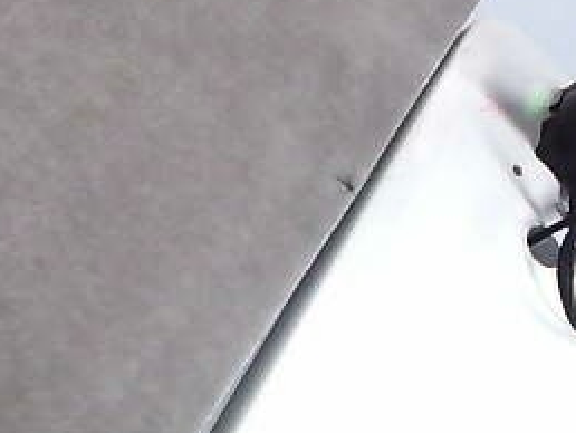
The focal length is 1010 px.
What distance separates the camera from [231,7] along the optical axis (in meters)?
0.423

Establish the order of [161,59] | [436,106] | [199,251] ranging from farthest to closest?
[436,106] > [161,59] > [199,251]

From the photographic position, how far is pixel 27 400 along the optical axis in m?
0.305

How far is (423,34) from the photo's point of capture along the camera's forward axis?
48.6 cm

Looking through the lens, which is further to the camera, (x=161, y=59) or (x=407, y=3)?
(x=407, y=3)

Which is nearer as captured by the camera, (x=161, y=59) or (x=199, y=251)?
(x=199, y=251)

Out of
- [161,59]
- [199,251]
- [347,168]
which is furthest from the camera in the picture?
[347,168]

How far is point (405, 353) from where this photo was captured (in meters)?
0.406

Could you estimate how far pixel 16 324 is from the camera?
31.3 cm

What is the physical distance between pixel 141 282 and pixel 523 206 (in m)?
0.207

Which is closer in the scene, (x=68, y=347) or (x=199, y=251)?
(x=68, y=347)

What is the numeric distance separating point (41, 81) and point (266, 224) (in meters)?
0.099

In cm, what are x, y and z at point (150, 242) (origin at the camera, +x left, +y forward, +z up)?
(4.8, 35.6, -0.9)

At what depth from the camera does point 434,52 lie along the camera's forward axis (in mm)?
486

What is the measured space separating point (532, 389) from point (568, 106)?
0.138 meters

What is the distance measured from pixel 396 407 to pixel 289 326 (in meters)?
0.053

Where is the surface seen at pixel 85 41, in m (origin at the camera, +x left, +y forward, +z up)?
(0.074, 0.373, 0.064)

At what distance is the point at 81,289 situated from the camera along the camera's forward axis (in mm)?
332

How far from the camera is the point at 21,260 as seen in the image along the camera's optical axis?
1.059 feet

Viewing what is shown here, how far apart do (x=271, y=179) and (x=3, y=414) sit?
14.9cm

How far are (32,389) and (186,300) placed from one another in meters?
0.069

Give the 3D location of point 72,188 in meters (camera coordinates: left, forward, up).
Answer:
(0.074, 0.345, 0.010)

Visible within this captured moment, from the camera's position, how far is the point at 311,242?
1.308 ft
